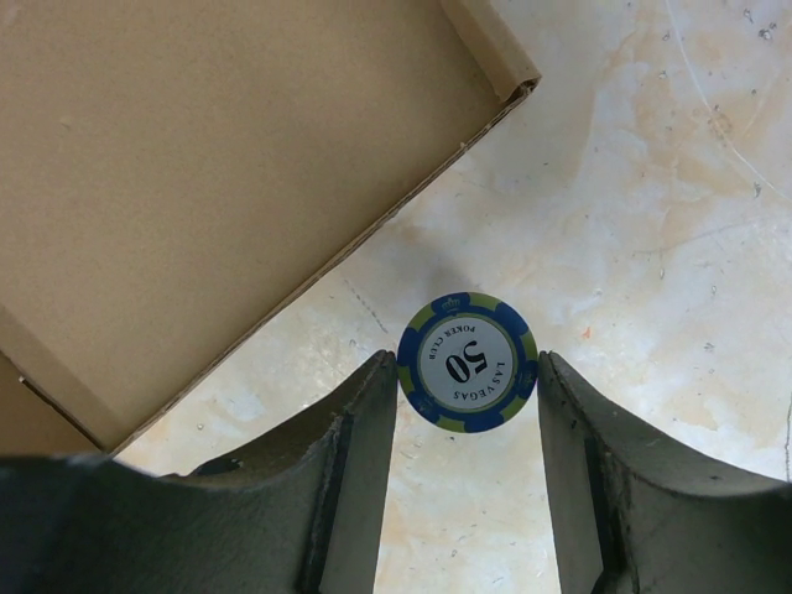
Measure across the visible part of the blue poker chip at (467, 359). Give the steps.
Physical size ≈ 3.9 cm
Endpoints: (467, 292), (467, 432)
Size in pixels = 432 - 292 = 140 px
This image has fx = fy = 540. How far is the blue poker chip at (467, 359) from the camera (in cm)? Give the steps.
Distance from the camera = focal length * physical size / size in pixels = 540 * 3.9 / 140 = 15.0 cm
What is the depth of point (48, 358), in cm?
18.6
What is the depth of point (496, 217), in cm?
16.6
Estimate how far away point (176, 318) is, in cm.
18.0
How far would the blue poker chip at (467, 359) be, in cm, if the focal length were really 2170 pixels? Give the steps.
Distance from the camera = focal length * physical size / size in pixels = 2170 * 3.9 / 140 = 60.5 cm
